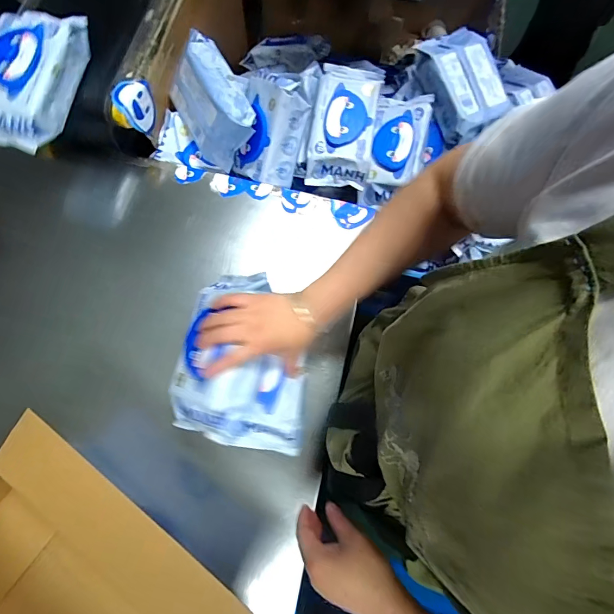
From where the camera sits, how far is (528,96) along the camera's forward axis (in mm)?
829

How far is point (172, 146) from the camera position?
0.688 m

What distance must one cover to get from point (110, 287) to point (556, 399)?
627 mm

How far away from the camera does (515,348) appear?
198 mm

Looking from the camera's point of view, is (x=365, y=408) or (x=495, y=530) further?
(x=365, y=408)

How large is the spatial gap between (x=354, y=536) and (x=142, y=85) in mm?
719

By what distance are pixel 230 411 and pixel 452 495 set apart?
0.969ft

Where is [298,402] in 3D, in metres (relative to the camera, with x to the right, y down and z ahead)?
(-0.016, 0.130, 0.516)

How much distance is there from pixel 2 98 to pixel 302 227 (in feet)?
1.609

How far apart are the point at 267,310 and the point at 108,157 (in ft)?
1.745

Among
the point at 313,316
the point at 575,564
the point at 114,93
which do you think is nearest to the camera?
the point at 575,564

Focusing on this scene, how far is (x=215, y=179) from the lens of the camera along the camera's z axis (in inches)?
26.26

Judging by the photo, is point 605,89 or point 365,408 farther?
point 365,408

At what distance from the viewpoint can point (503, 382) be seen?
200 mm

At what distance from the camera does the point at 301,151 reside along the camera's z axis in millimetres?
697

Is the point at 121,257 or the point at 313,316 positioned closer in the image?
the point at 313,316

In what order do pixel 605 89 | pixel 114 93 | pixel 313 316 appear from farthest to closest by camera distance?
1. pixel 114 93
2. pixel 313 316
3. pixel 605 89

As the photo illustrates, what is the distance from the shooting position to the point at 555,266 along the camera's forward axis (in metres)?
0.192

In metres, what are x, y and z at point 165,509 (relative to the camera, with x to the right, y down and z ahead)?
(-0.249, 0.350, 0.630)

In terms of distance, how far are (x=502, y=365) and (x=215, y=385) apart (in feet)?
1.118

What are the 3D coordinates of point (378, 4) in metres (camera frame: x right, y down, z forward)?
(0.193, -0.853, 1.073)

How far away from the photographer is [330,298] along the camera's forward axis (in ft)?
1.428

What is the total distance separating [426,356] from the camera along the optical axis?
0.257m
